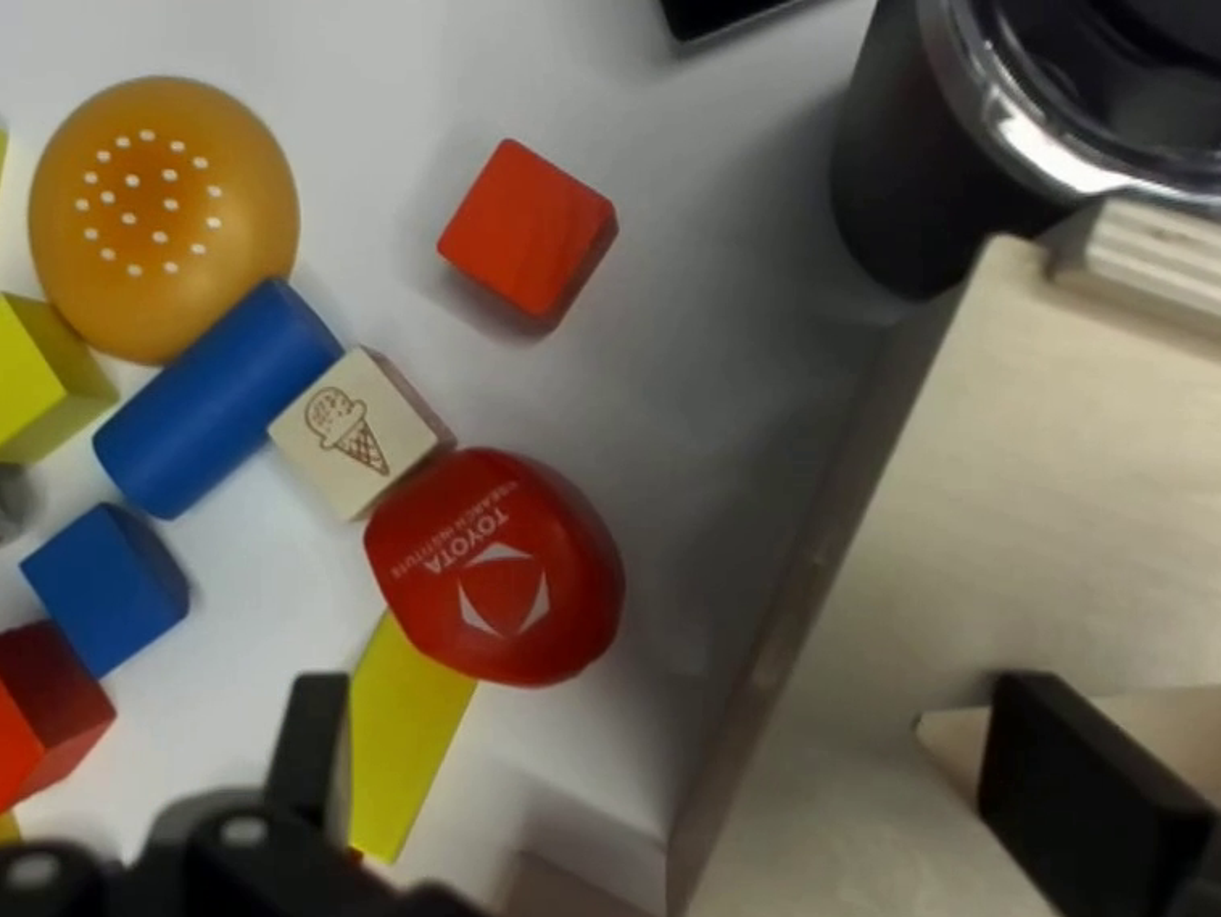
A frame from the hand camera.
Any idea how wide the orange dome is?
~68 mm
